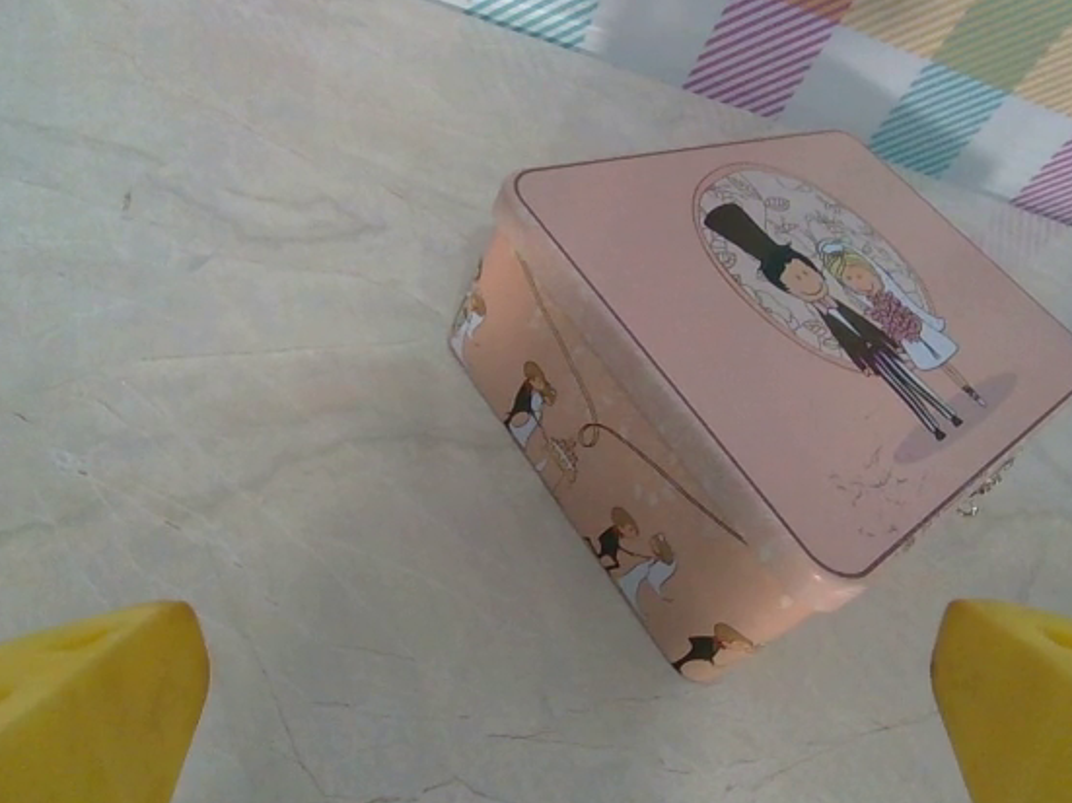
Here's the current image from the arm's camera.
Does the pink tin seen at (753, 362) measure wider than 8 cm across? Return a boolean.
true
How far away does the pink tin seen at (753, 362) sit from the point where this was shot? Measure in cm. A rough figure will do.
26 cm
